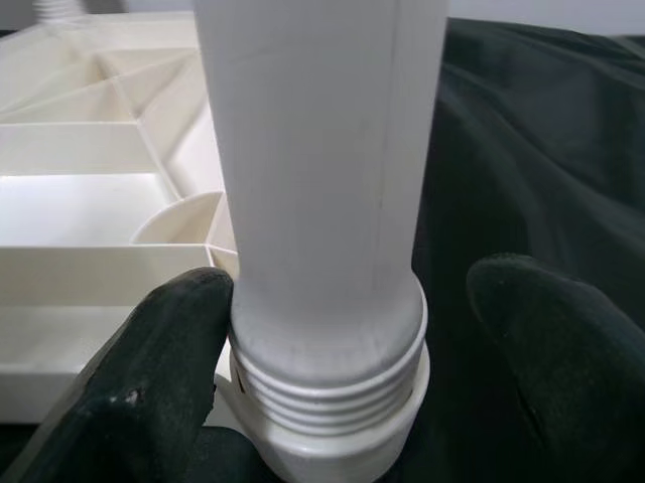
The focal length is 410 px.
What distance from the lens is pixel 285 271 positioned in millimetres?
70

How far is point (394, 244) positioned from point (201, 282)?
0.038 m

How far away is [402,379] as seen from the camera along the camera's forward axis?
8.4 centimetres

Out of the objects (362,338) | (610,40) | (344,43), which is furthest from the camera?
(610,40)

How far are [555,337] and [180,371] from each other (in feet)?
0.210

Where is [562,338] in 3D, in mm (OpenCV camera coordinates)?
(41, 17, 69)

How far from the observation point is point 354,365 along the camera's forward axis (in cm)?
7.8

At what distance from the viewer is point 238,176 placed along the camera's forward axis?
63mm

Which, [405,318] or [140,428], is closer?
[140,428]

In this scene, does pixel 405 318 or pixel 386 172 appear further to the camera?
pixel 405 318

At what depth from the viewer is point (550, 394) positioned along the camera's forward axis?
7.1 centimetres

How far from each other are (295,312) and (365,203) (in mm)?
25

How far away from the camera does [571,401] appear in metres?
0.067

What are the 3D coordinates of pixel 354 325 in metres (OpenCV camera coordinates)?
(0.006, 0.016, 0.076)

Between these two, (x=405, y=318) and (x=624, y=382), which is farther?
(x=405, y=318)

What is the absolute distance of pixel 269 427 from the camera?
0.087 meters

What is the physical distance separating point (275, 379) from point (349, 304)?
0.021 metres

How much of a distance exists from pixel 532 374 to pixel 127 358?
0.233 feet

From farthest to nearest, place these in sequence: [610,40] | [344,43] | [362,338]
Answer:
1. [610,40]
2. [362,338]
3. [344,43]

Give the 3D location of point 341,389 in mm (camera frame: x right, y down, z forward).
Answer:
(4, 29, 78)

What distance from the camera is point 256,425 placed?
0.088 metres

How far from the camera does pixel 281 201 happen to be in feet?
0.201
